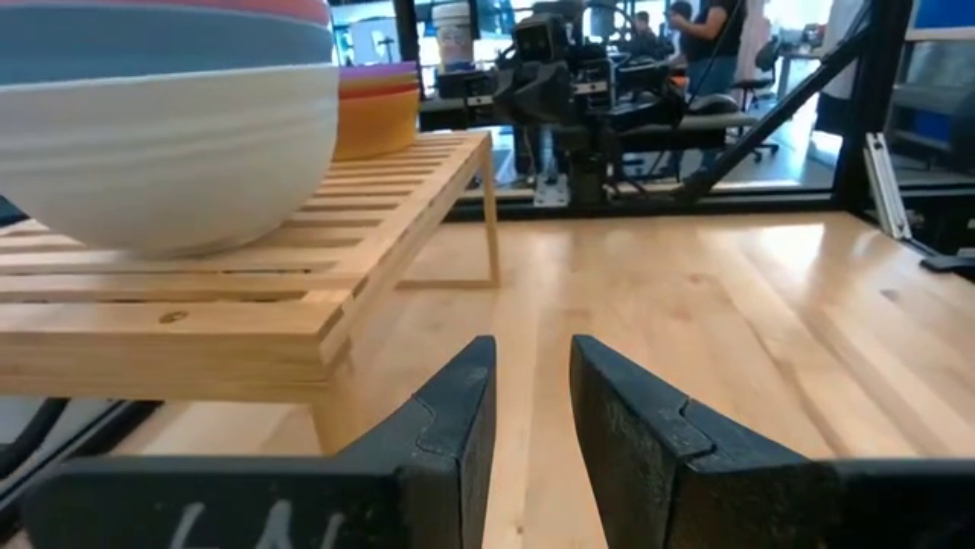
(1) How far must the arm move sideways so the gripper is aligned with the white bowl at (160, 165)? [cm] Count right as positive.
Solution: -12.2
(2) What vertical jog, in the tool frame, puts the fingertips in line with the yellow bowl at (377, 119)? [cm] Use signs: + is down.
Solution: -4.1
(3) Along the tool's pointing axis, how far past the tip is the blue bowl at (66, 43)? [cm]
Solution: 6.0
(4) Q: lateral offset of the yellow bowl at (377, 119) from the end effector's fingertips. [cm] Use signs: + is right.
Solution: -10.1
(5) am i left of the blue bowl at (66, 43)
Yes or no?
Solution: No
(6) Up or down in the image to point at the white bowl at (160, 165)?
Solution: up
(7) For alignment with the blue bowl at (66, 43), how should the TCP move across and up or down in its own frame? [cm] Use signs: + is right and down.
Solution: -13.4, -7.1
